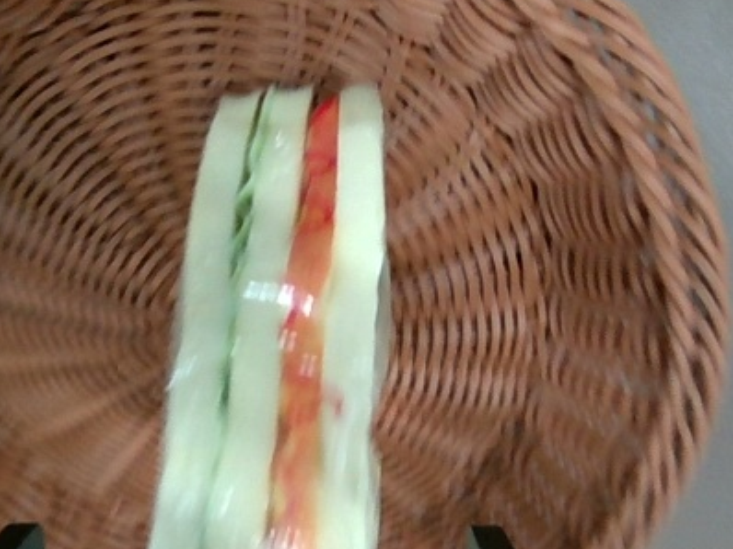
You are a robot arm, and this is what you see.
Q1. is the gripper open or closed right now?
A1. It looks open, with the two dark fingertips well apart at the bottom edge.

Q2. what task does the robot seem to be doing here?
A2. It seems to be either picking a wrapped sandwich out of a wicker basket or placing it there.

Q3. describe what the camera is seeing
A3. A blurry top-down view of a plastic-wrapped sandwich with red and green fillings in a brown woven basket, with two dark gripper tips at the bottom edge.

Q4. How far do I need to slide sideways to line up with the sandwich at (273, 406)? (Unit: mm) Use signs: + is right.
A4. 3

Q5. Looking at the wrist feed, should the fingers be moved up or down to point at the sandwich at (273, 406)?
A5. up

